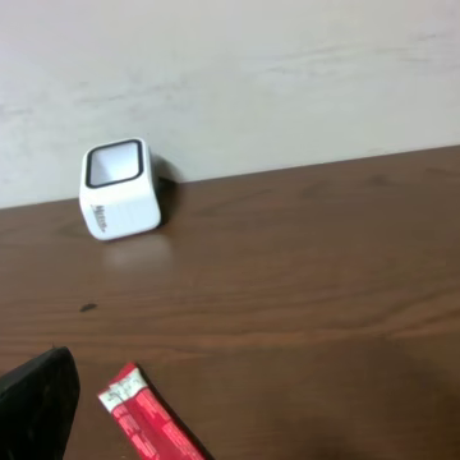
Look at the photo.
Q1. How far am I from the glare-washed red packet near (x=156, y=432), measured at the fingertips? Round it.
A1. 21 centimeters

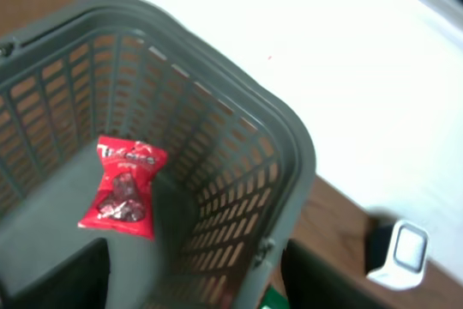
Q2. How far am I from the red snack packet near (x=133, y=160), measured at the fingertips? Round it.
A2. 38 centimeters

